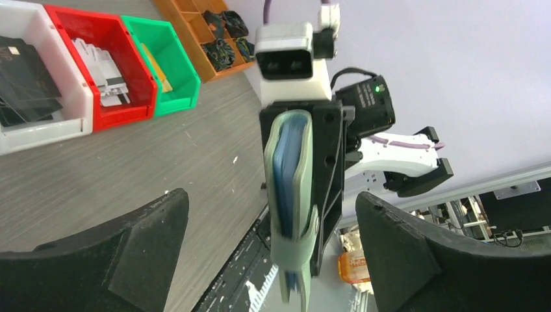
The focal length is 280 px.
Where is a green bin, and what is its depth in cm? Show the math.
Position in the image: (152, 32)
Opposite edges: (151, 19), (181, 110)
Apparent size = √((181 - 151)² + (110 - 19)²) = 96 px
True size ≈ 18.4 cm
Distance from the camera = focal length · true size / apparent size = 280 · 18.4 / 96 = 53.7 cm
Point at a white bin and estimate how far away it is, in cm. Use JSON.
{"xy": [25, 22], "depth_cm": 38.8}
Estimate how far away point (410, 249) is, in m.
0.083
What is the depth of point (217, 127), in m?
0.727
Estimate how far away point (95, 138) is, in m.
0.461
